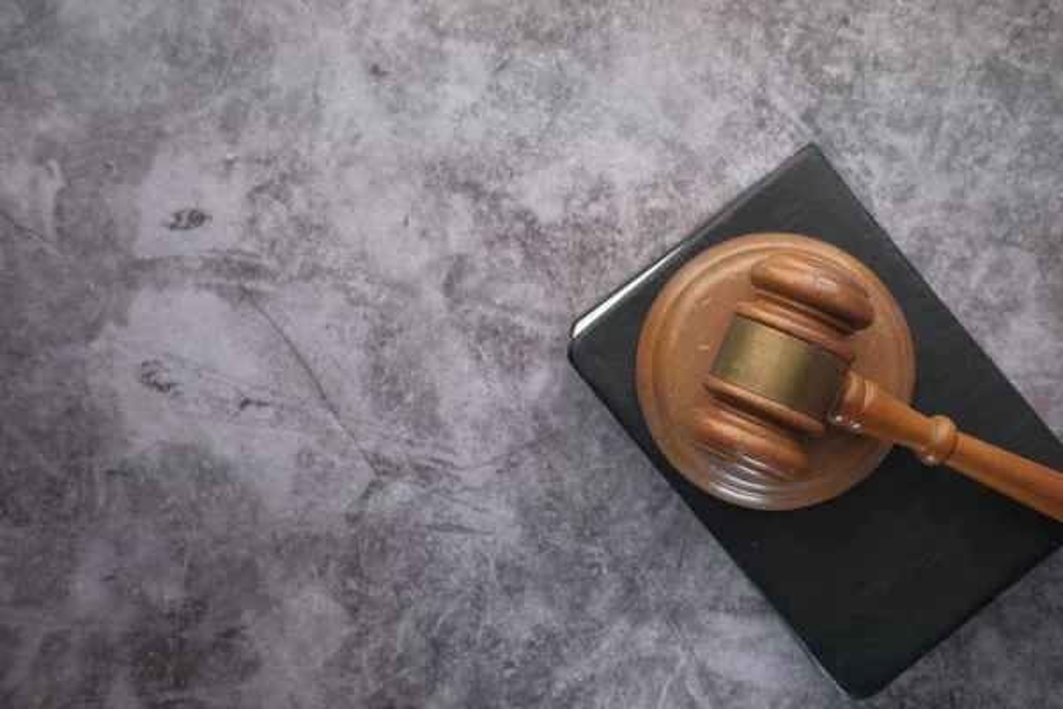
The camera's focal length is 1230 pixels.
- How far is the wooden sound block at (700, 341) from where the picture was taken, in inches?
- 18.0 inches
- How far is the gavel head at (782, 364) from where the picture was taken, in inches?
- 16.5 inches
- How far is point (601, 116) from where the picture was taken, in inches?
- 23.3 inches
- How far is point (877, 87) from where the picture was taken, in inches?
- 23.1 inches
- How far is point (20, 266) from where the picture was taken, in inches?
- 23.3 inches
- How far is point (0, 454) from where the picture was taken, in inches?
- 23.3 inches
